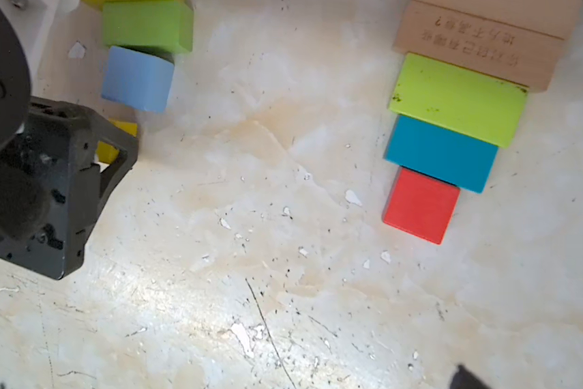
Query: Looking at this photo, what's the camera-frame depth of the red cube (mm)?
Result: 241 mm.
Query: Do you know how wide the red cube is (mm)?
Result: 32 mm.
